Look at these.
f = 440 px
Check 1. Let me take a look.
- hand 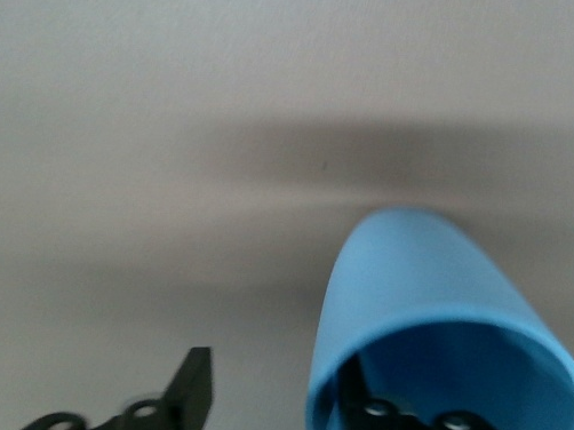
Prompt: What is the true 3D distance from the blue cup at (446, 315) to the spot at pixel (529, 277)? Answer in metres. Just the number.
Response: 0.133

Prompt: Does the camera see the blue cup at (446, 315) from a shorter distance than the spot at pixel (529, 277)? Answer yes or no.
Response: Yes.

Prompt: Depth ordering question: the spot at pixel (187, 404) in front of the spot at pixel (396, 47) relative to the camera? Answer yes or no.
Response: Yes.

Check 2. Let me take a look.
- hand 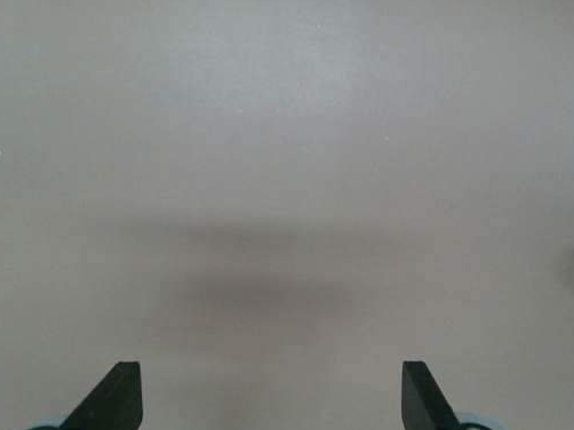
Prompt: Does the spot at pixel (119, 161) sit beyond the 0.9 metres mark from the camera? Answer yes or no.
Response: No.

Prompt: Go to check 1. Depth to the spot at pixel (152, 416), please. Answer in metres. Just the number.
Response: 0.116

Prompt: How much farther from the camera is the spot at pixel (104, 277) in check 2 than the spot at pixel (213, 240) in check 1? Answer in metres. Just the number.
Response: 0.382

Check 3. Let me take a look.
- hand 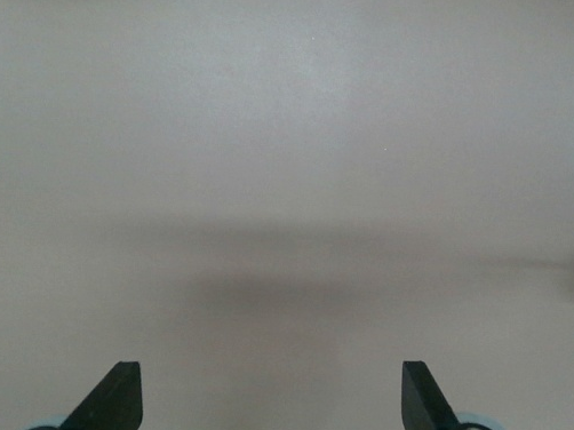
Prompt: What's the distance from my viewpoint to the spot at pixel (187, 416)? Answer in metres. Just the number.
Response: 0.647

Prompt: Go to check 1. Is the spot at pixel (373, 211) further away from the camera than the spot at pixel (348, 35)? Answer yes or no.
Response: Yes.

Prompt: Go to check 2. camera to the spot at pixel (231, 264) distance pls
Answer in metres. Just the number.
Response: 0.611

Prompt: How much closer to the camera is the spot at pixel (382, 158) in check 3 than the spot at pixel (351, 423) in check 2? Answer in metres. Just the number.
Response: 0.098

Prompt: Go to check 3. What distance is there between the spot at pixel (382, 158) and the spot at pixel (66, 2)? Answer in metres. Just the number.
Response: 0.429

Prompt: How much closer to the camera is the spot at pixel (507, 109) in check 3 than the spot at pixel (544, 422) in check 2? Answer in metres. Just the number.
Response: 0.115

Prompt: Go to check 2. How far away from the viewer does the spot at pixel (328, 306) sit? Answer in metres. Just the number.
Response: 0.627

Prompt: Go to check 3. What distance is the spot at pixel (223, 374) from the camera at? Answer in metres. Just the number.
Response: 0.634

